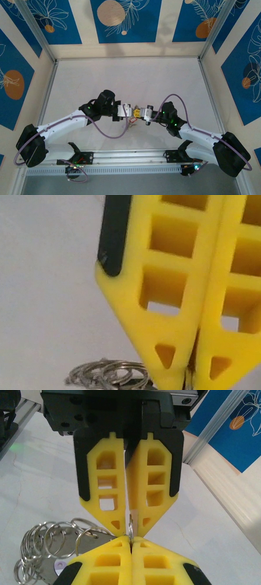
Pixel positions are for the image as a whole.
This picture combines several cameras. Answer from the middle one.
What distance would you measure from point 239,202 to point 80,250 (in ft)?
1.086

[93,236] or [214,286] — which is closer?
[214,286]

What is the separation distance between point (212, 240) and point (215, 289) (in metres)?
0.011

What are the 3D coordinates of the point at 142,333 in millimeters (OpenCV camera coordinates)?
(3, 10, 80)

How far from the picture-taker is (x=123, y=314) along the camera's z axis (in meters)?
0.080

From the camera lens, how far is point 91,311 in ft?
1.130

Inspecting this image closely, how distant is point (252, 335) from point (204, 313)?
0.013 meters

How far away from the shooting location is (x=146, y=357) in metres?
0.081

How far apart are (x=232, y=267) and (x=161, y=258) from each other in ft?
0.067

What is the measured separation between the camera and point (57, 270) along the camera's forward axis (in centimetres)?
39.5

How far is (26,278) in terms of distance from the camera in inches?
16.28

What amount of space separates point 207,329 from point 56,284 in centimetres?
32.3

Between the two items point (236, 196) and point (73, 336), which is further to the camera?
point (73, 336)

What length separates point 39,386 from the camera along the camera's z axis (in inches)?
13.03

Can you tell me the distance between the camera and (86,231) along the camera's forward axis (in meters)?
0.405

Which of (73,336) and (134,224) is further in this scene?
(73,336)

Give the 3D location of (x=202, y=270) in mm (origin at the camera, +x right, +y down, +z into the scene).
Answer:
(16, -5, 76)

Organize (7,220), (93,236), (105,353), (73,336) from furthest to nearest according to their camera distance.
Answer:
(7,220)
(93,236)
(73,336)
(105,353)

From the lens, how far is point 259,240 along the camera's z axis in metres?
0.073

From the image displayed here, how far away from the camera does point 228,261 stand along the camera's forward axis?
7.4 cm

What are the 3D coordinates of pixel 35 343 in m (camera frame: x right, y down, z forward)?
(-0.096, 0.053, 0.359)

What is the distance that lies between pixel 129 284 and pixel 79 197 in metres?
0.384

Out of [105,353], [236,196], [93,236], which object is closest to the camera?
[236,196]
